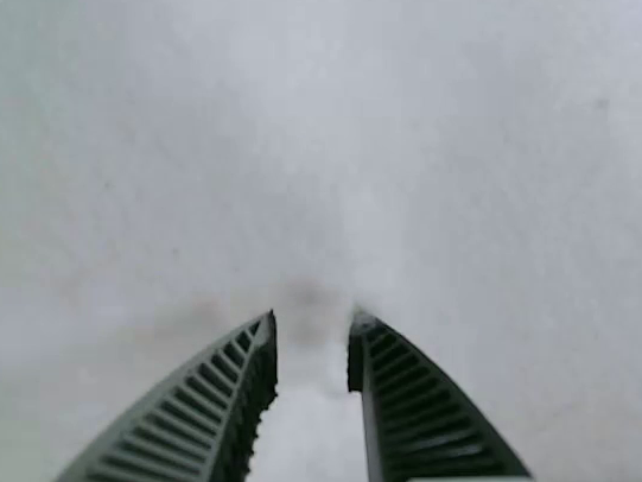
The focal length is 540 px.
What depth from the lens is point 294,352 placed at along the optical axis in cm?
13.9

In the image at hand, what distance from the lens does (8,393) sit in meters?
0.13

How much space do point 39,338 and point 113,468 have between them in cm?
6.4

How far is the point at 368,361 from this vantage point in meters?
0.11

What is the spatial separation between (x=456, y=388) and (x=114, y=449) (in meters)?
0.06

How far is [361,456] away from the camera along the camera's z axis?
144mm

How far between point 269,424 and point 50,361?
0.06 metres

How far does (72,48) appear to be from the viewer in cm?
12.4

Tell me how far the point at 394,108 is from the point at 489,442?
0.08 meters

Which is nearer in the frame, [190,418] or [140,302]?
[190,418]

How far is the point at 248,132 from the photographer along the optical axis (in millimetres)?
130

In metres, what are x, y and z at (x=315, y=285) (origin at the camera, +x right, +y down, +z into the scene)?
(-0.002, 0.011, 0.137)

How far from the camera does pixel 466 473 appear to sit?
8.2cm

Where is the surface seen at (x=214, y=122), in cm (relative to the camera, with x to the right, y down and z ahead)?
(-2.6, -2.9, 12.9)

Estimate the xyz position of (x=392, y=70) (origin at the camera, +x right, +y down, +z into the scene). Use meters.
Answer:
(0.017, -0.042, 0.132)

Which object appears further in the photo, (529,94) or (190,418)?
(529,94)

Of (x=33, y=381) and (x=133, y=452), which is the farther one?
(x=33, y=381)

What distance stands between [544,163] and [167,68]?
9.6 cm

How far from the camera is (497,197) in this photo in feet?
0.46

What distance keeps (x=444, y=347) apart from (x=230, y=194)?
68 millimetres

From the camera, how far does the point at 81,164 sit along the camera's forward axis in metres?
0.13
